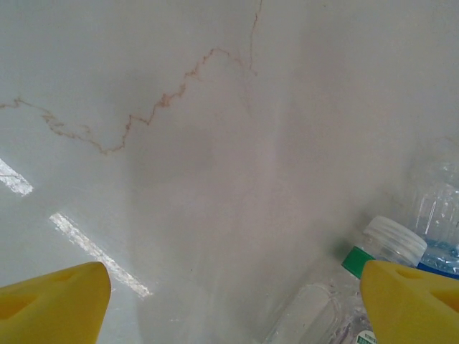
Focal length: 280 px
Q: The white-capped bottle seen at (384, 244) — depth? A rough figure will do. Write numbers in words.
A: two hundred one millimetres
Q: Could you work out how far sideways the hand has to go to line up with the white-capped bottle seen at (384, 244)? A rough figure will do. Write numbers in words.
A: right one hundred nine millimetres
